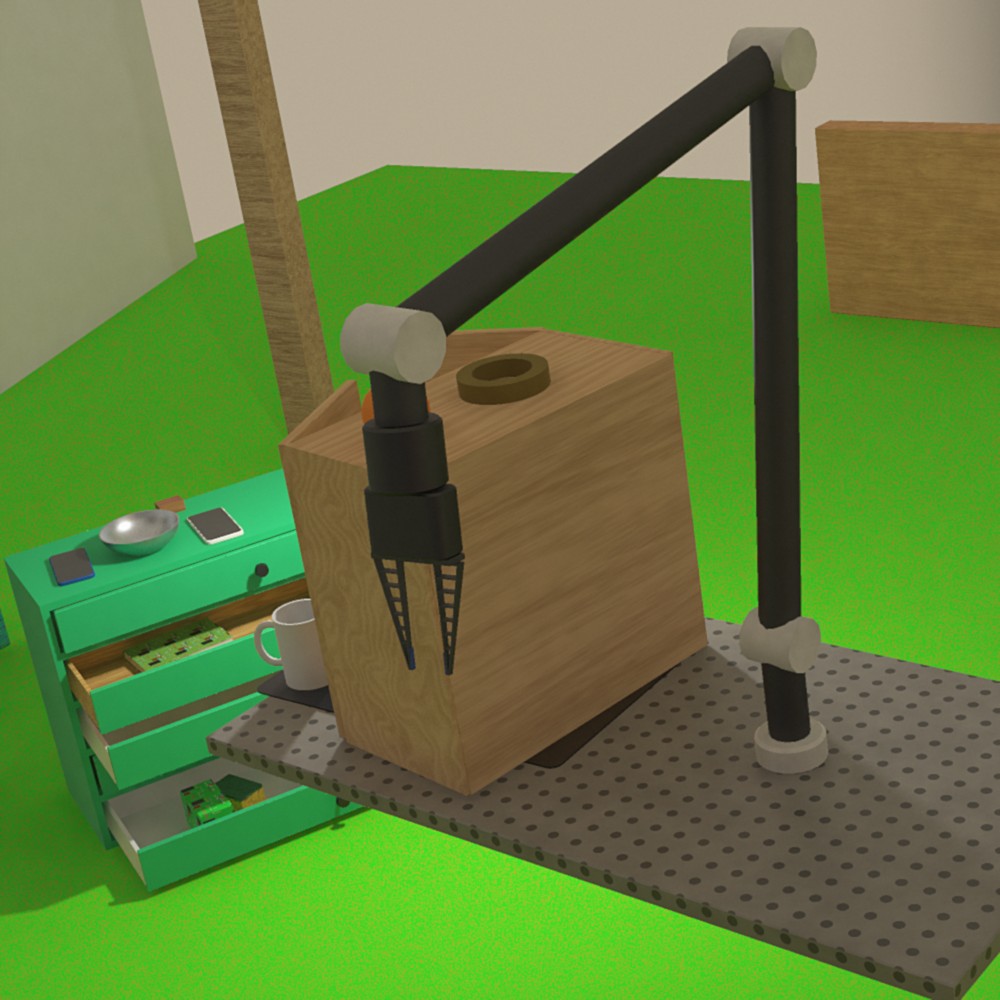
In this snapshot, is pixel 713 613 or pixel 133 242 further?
pixel 133 242

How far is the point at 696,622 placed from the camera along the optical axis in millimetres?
2488

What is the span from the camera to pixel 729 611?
13.594 ft

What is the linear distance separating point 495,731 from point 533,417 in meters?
0.378

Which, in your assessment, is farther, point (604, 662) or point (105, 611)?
point (105, 611)

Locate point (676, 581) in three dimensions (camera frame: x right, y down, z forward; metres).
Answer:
(0.227, 0.105, 2.443)

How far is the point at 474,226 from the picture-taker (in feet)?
24.557

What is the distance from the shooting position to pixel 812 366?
5467 millimetres

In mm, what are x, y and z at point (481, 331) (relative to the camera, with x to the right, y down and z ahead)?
(-25, -227, 2551)

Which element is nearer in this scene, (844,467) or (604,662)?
(604,662)

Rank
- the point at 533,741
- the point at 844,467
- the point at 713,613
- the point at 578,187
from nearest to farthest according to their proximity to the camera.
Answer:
1. the point at 578,187
2. the point at 533,741
3. the point at 713,613
4. the point at 844,467

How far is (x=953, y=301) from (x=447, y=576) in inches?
163.85

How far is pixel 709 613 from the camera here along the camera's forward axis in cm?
414.9

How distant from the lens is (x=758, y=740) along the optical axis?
221.3 cm

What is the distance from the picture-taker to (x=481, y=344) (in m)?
2.553

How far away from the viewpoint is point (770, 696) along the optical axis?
2.183 metres

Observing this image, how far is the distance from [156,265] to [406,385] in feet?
19.409

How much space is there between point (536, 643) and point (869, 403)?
3.041 m

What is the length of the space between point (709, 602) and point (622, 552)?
1.870 metres

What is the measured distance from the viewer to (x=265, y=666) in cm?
347.9

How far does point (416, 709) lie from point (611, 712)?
0.269 metres

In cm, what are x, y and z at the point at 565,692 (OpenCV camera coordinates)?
(8.1, 23.7, 233.7)

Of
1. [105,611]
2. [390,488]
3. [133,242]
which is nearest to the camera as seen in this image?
[390,488]
